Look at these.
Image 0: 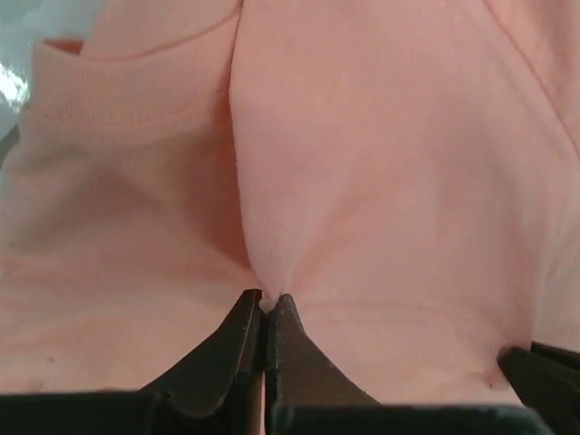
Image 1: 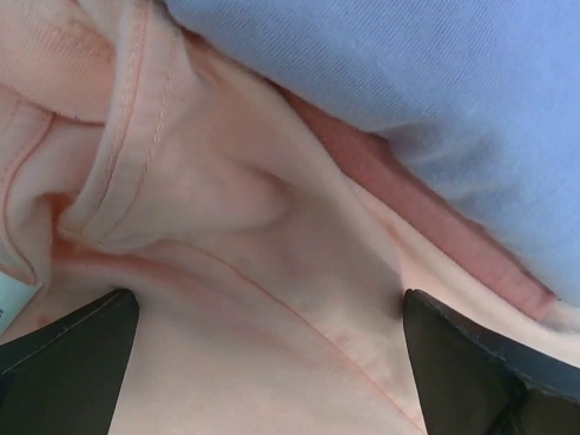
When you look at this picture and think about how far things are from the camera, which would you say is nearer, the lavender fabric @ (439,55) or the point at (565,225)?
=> the lavender fabric @ (439,55)
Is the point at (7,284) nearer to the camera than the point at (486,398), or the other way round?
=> the point at (486,398)
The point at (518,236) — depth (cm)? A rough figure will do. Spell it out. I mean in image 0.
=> twenty-three centimetres
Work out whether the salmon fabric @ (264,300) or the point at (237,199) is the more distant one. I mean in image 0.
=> the point at (237,199)
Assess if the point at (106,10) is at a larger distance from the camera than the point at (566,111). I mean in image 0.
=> no
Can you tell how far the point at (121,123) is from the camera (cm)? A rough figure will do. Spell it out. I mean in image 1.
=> ten centimetres
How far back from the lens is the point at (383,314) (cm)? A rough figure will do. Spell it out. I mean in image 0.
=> twenty-two centimetres
